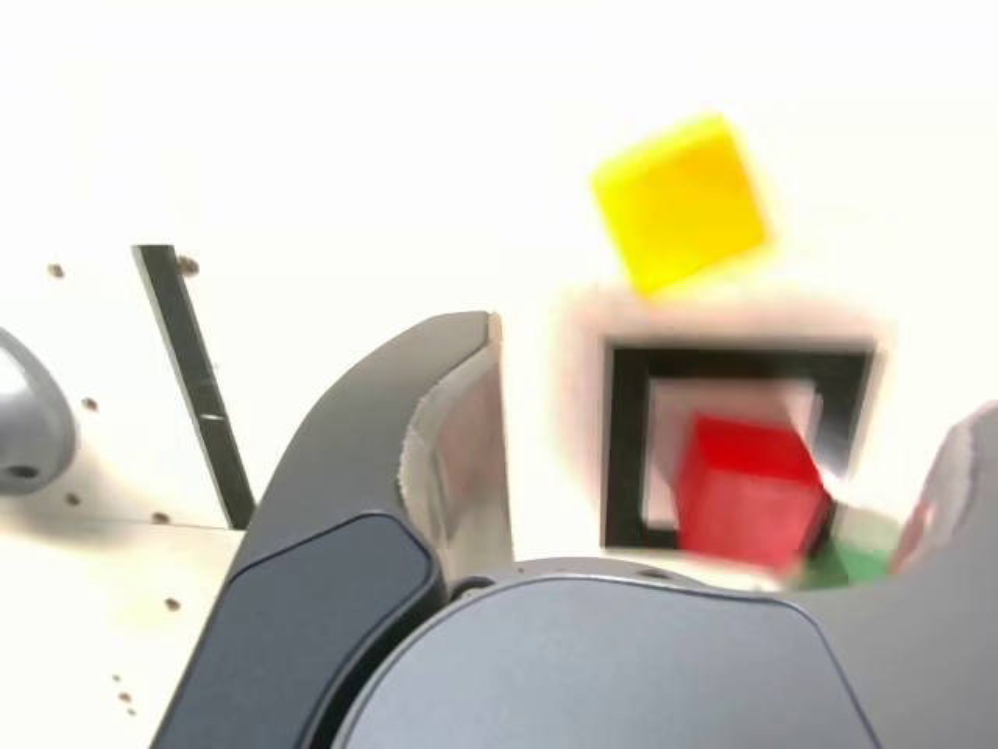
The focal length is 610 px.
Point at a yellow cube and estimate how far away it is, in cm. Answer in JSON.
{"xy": [680, 211], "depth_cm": 17.1}
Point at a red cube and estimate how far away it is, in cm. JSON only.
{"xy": [753, 500], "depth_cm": 21.1}
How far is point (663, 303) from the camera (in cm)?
22.5
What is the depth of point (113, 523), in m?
0.33
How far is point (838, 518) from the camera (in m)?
0.26
